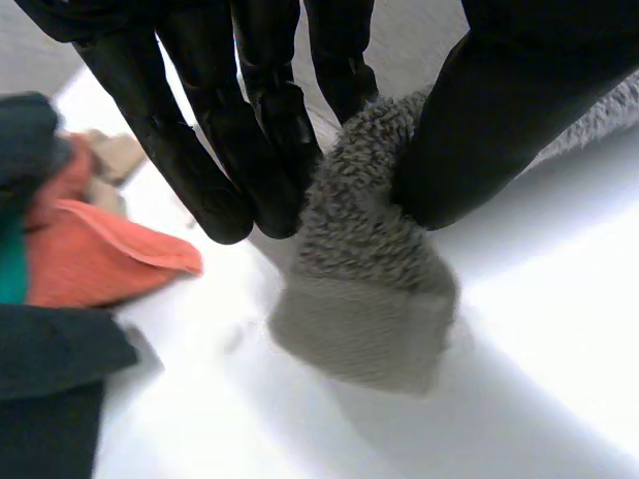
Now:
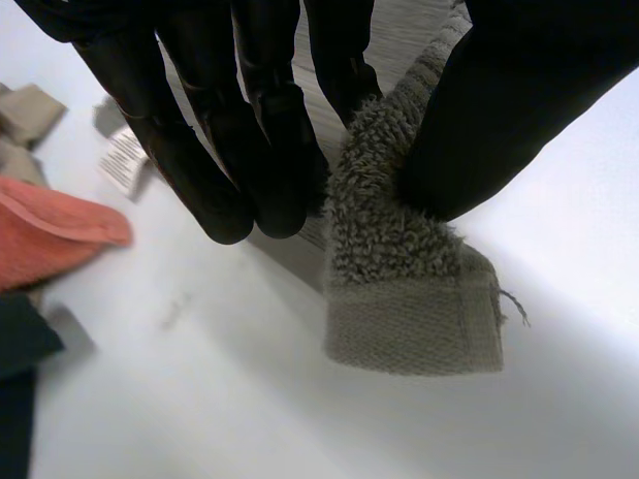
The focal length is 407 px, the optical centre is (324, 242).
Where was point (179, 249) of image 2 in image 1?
[244, 279]
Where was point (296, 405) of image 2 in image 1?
[349, 430]
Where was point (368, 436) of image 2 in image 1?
[418, 464]
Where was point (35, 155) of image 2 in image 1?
[120, 192]
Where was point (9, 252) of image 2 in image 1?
[97, 273]
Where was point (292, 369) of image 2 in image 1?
[346, 395]
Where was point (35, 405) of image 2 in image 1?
[101, 416]
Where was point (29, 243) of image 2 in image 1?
[114, 266]
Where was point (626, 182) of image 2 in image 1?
out of view
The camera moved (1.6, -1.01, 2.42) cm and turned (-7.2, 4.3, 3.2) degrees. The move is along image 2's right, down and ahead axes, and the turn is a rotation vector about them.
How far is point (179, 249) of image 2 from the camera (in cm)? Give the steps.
Same point in image 1: (244, 279)
Lens distortion: small
Without the rotation = (244, 279) rotated by (7.2, -4.3, -3.2) degrees = (213, 233)
Parallax in x = 213 - 179 = 34 px
Pixels from centre = 213 - 324 = -111 px
Depth = (focal length · move right - pixels from centre · move ahead) / parallax = (407 · 1.6 - (-111) · 2.42) / 34 = (651.2 - (-268.62)) / 34 = 919.82 / 34 = 27.1 cm
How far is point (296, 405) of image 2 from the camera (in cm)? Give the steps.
Same point in image 1: (349, 430)
Lens distortion: small
Without the rotation = (349, 430) rotated by (7.2, -4.3, -3.2) degrees = (326, 370)
Parallax in y = 370 - 405 = -35 px
Pixels from centre = 370 - 242 = 128 px
Depth = (focal length · move down - pixels from centre · move ahead) / parallax = (407 · (-1.01) - 128 · 2.42) / (-35) = (-411.07 - 309.76) / (-35) = -720.83 / (-35) = 20.6 cm
